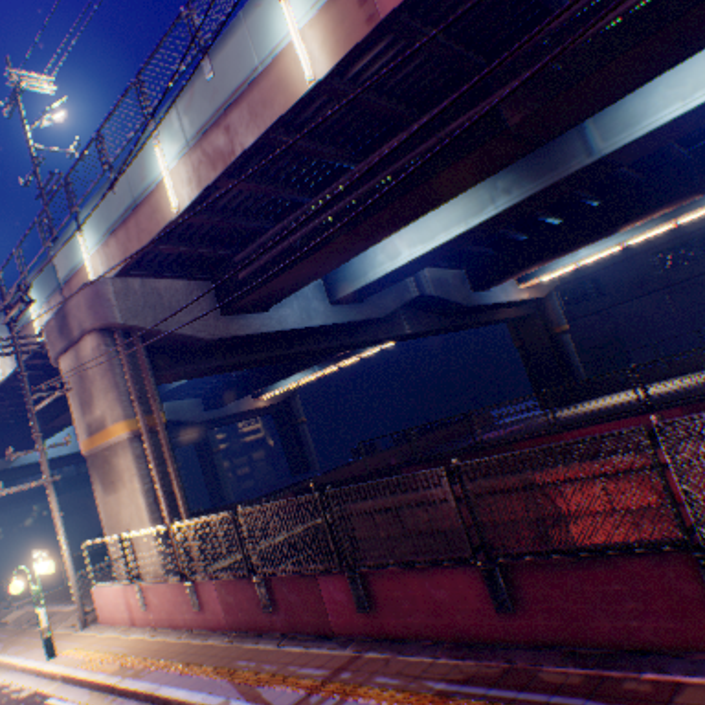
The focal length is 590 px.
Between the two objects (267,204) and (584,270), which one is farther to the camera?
(584,270)

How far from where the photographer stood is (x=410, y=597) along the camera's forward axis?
27.1 ft

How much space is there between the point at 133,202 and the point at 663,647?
48.3 ft

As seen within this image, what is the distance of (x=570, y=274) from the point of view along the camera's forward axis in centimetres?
4982

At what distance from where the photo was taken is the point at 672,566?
6169mm

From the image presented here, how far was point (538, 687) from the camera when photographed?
628cm

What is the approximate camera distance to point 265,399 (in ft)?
175

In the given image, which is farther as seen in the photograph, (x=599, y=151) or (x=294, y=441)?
(x=294, y=441)

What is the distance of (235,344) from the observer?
2053cm

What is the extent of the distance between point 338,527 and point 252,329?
12.1 meters

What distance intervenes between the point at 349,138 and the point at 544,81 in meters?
4.31

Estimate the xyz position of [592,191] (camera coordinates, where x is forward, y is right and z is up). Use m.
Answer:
(26.61, 10.00, 6.87)

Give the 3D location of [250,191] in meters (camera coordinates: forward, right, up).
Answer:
(14.31, -2.58, 3.98)

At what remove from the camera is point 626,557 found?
6424mm

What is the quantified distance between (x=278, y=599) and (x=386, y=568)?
2.66m

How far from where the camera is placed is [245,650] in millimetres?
9820

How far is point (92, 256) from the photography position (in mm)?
17327

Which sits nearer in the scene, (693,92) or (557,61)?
(557,61)

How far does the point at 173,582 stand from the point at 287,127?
10.2 m

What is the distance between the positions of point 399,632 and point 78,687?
7.01m

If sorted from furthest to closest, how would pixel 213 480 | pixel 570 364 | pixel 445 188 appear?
pixel 213 480 > pixel 570 364 > pixel 445 188

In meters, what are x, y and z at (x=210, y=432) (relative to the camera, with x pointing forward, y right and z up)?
(66.21, -16.69, -9.18)

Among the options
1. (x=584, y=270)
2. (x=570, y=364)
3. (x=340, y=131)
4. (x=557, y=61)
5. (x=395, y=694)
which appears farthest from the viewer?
(x=584, y=270)
